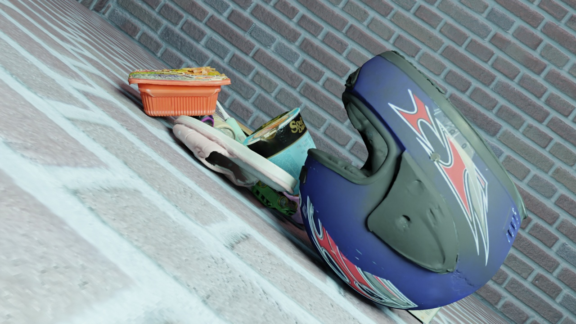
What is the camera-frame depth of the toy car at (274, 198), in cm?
67.4
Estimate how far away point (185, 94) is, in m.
0.700
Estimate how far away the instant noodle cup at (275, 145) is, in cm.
69.3
